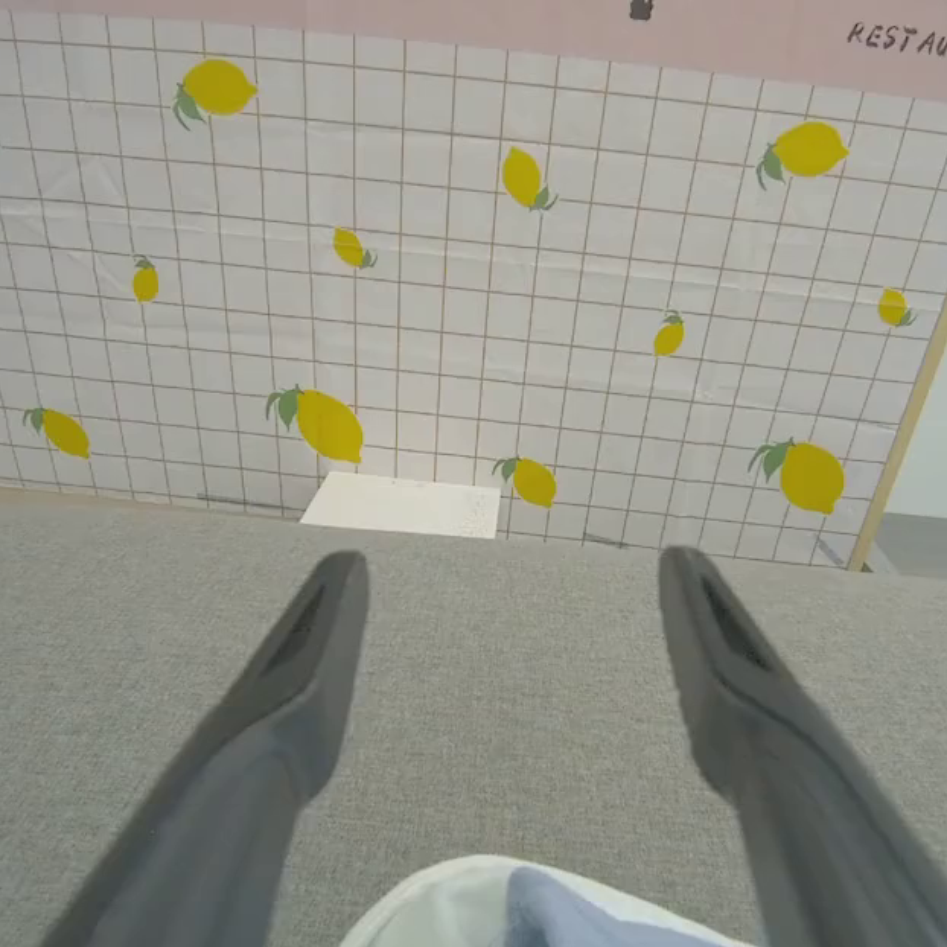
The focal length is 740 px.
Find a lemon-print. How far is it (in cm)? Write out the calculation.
Position in the image: (809, 149)
Opposite edges: (762, 159), (842, 142)
Apparent size = sqrt((842 - 762)**2 + (159 - 142)**2) = 82 px
Actual size ~ 8.0 cm
Distance = focal length * actual size / apparent size = 740 * 8.0 / 82 = 72.2 cm
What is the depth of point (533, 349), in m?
0.857
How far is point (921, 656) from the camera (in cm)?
34.4
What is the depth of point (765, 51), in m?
0.701
